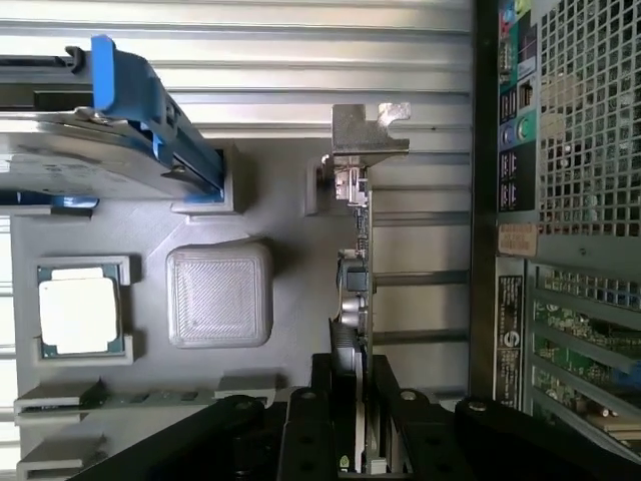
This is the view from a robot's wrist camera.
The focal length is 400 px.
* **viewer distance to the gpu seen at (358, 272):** 0.142 m
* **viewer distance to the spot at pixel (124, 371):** 0.243 m
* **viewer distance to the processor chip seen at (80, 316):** 0.227 m
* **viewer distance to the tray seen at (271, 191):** 0.245 m
